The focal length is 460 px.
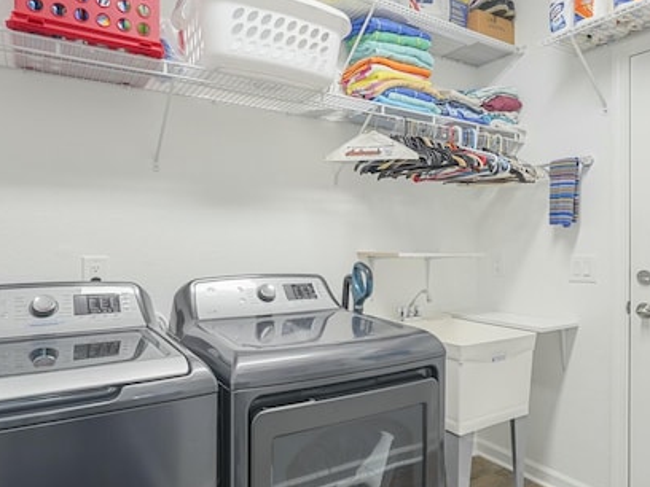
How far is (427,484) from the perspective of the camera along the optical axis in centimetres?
133

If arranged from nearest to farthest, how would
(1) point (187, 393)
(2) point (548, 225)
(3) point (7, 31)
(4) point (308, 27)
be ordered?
(1) point (187, 393), (3) point (7, 31), (4) point (308, 27), (2) point (548, 225)

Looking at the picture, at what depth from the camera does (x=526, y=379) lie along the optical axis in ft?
6.92

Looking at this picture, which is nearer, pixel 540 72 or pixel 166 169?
pixel 166 169

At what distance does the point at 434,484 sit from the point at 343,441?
0.35m

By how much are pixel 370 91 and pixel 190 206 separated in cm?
90

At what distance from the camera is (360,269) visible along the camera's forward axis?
1.94m

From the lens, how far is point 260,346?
117 cm

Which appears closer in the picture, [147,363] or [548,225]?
[147,363]

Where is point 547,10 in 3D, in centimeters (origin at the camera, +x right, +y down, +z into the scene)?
(116, -122, 246)

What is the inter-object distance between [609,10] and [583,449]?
199cm

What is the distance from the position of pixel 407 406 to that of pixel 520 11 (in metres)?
2.35

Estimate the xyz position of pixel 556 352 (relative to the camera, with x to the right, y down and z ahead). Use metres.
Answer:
(1.19, 0.56, 2.37)

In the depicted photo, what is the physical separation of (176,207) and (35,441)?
44.7 inches

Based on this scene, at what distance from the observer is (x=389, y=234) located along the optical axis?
2.42m

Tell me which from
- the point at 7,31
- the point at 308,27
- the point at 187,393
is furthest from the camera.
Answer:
the point at 308,27

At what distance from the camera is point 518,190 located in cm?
259

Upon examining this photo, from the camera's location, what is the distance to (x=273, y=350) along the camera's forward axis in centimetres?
112

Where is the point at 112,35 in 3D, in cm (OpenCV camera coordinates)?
(-60, -58, 129)

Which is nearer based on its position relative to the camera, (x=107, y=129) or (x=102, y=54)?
(x=102, y=54)

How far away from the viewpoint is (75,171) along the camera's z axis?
63.7 inches

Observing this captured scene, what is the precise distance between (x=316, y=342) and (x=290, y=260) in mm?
902

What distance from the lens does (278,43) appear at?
1.48 m
